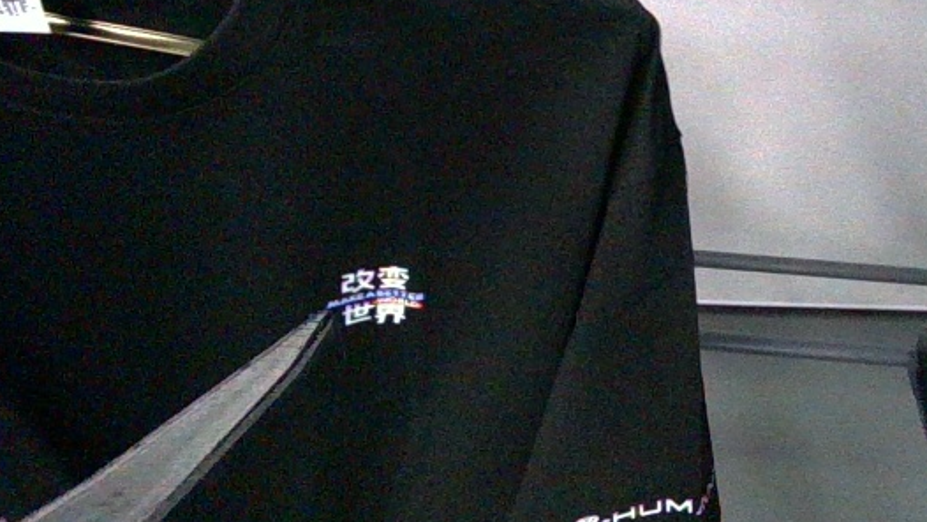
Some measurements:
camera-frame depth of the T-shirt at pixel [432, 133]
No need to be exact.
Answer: approximately 12 inches
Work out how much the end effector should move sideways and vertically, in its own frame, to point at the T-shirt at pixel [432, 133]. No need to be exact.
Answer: 2 inches to the left; 2 inches down
